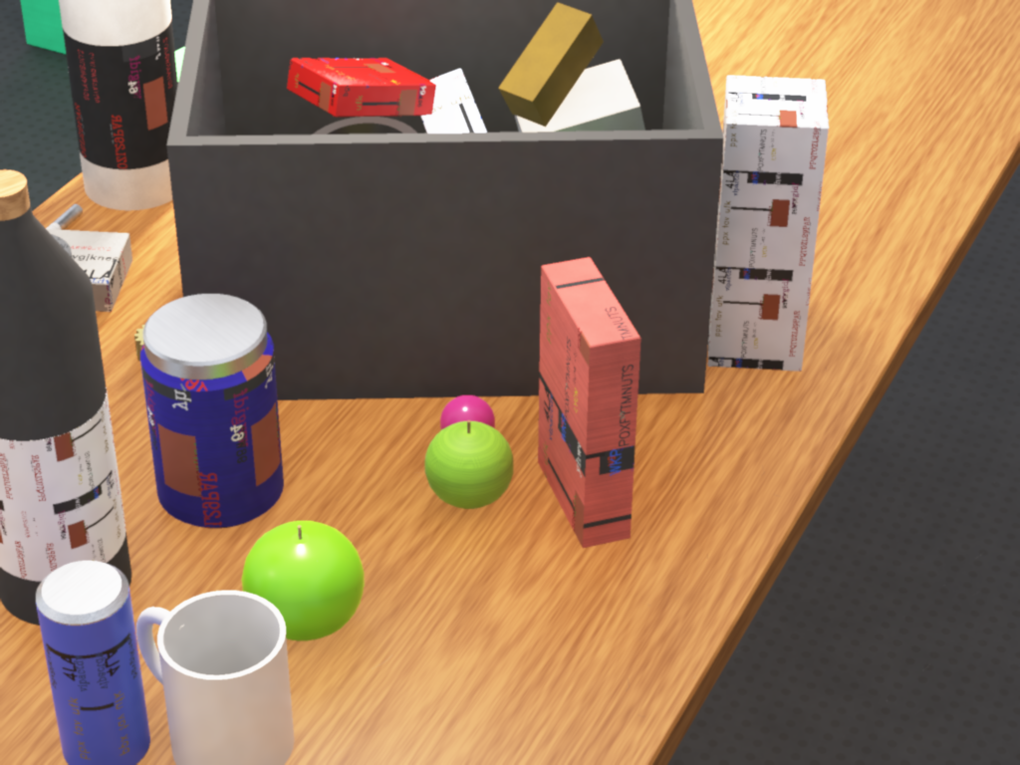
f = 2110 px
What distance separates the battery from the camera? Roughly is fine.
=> ~6 ft
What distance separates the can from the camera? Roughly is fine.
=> ~4 ft
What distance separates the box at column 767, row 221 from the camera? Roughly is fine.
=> ~5 ft
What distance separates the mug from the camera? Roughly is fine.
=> ~4 ft
